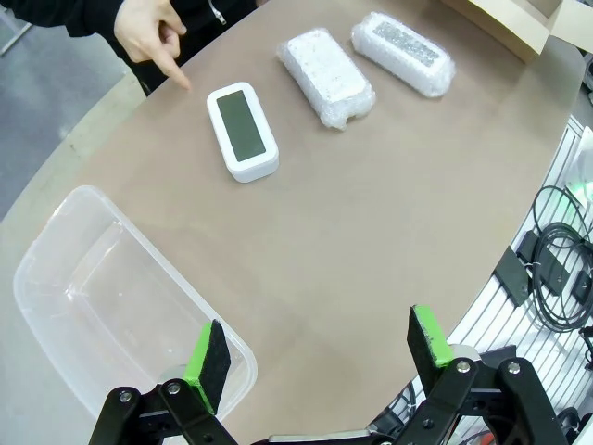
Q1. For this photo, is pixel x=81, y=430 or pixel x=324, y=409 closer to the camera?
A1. pixel x=324, y=409

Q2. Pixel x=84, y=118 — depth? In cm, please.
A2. 149.2 cm

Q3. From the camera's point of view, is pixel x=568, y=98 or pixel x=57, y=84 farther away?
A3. pixel x=57, y=84

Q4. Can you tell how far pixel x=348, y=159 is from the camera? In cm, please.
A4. 47.2 cm

